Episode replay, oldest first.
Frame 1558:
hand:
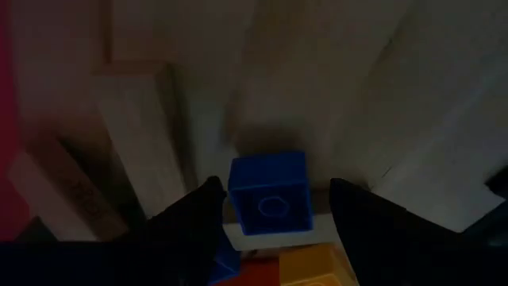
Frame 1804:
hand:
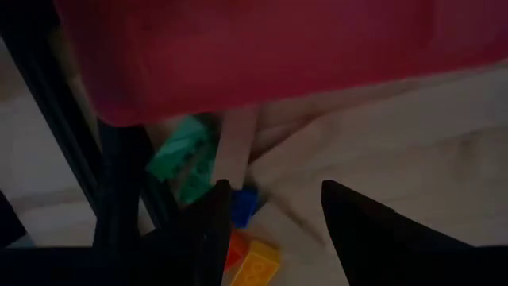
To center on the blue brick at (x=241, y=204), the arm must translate left.
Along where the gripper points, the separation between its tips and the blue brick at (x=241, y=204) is 11 centimeters.
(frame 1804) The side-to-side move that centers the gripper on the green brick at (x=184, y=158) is 7 centimeters to the left.
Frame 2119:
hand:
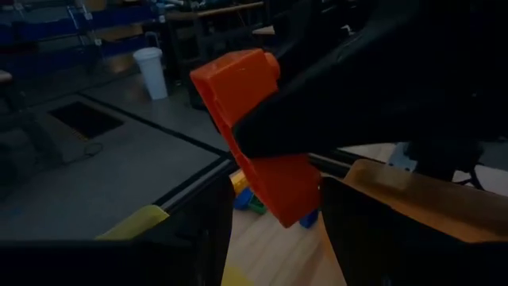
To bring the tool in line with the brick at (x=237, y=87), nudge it left.
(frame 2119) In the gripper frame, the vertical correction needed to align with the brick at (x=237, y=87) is 4 centimeters up.
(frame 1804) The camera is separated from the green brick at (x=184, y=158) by 22 centimeters.
